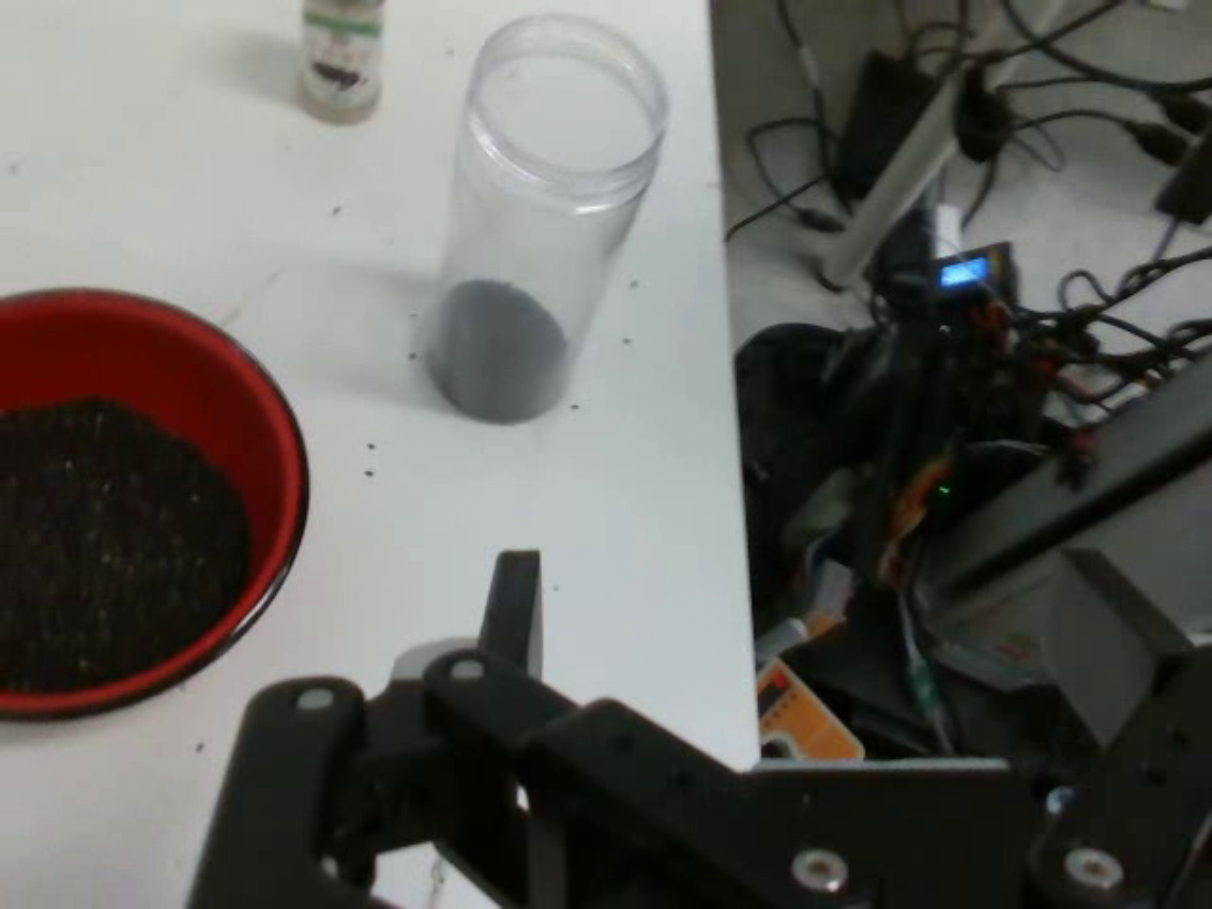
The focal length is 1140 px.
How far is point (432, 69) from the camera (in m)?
0.568
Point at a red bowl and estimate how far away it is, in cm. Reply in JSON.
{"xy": [137, 351], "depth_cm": 43.1}
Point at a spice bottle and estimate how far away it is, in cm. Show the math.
Pixel: (343, 29)
Edges: (304, 60), (380, 62)
Apparent span = sqrt((380 - 304)**2 + (62 - 60)**2) = 76 px
Actual span ~ 3.3 cm
Depth = focal length * actual span / apparent span = 1140 * 3.3 / 76 = 49.5 cm
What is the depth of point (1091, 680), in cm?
16.8
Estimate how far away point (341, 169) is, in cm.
53.3
